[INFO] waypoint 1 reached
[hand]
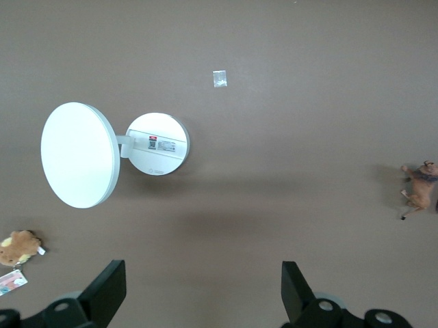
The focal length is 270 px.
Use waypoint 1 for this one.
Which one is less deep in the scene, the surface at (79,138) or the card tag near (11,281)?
surface at (79,138)
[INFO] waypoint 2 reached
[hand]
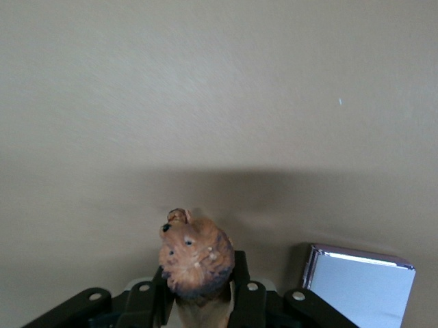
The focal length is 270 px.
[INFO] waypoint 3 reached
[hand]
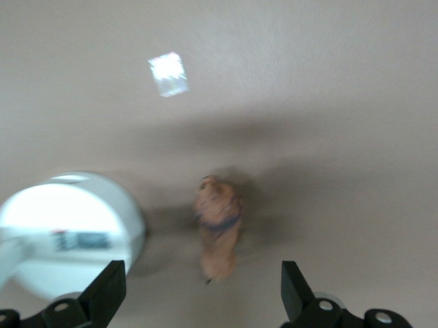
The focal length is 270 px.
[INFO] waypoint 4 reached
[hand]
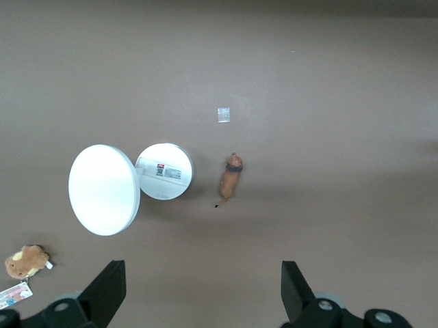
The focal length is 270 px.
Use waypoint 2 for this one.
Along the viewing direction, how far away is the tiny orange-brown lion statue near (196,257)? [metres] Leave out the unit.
0.116
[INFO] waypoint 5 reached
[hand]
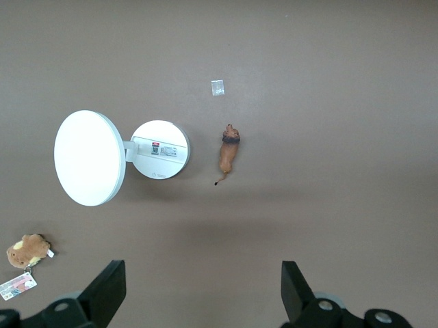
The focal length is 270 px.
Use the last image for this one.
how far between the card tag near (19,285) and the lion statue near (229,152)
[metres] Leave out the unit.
0.573
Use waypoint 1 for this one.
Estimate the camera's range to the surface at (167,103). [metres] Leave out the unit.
0.514
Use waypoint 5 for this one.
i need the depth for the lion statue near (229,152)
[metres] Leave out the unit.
0.500
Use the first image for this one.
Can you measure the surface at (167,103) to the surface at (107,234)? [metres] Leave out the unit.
0.303
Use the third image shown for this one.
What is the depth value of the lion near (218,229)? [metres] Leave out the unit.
0.177
